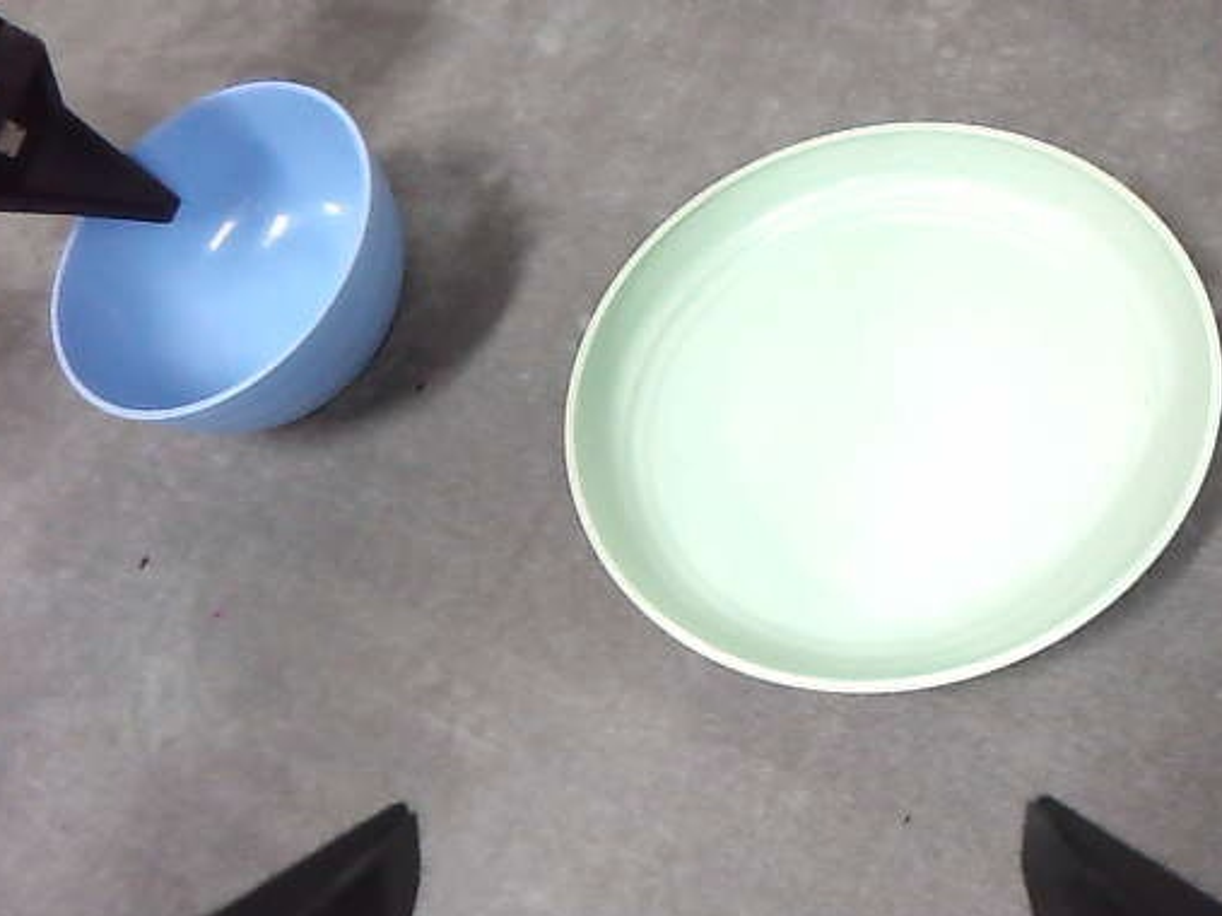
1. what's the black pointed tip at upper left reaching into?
the blue bowl
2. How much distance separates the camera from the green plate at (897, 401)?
Estimated at 13.9 in.
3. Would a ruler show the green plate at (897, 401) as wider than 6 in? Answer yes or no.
yes
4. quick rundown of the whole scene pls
A tilted blue bowl and a wide, shallow pale green plate are on a mottled grey surface, and both look empty. A black pointed tool tip comes in from the upper left over the bowl. Two dark gripper fingers show at the bottom edge, and there are a few tiny specks on the surface.
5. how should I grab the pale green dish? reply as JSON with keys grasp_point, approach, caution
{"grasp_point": "the raised rim", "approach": "one finger inside the rim and one outside, then close gently", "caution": "keep it level while lifting, a one-sided grip can let it tip"}
